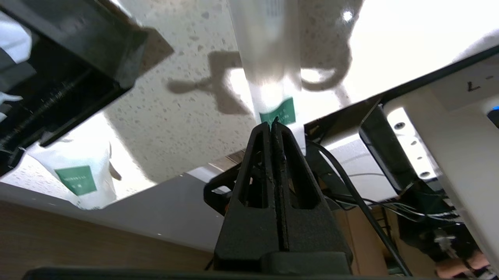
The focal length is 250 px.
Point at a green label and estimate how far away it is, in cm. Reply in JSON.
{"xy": [76, 179], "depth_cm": 22.8}
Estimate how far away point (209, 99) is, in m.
0.191
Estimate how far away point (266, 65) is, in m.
0.146
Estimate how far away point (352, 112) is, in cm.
29.4
